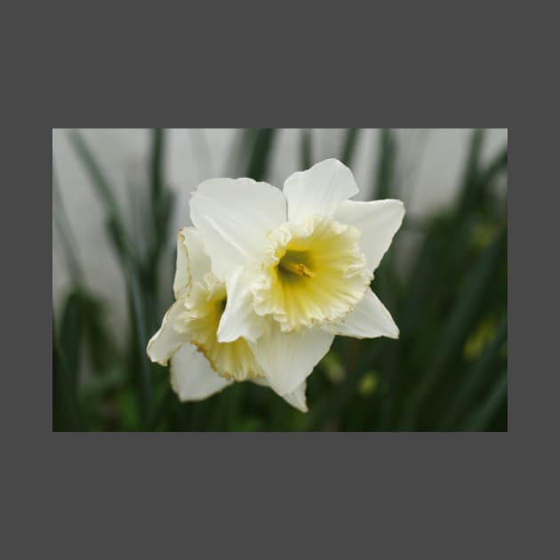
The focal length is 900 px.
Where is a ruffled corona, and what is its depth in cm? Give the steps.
Pixel: (311, 274)
Edge pixels: (260, 315), (357, 229)
Span in the image = √((357 - 260)² + (315 - 229)²) = 130 px
Actual span ≈ 5.3 cm
Depth = focal length × actual span / span in the image = 900 × 5.3 / 130 = 36.7 cm
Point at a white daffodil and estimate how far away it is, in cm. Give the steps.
Pixel: (294, 266)
Edge pixels: (294, 173), (296, 390)
Span in the image = √((296 - 294)² + (390 - 173)²) = 217 px
Actual span ≈ 8.8 cm
Depth = focal length × actual span / span in the image = 900 × 8.8 / 217 = 36.5 cm
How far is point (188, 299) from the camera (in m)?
0.353
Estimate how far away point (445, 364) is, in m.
0.509
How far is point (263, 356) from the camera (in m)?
0.358
